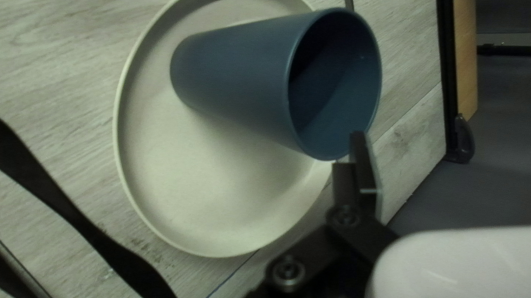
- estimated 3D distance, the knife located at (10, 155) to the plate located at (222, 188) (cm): 16.1
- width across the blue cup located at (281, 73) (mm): 79
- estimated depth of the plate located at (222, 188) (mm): 356
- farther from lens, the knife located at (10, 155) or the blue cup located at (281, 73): knife
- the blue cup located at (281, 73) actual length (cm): 14.9
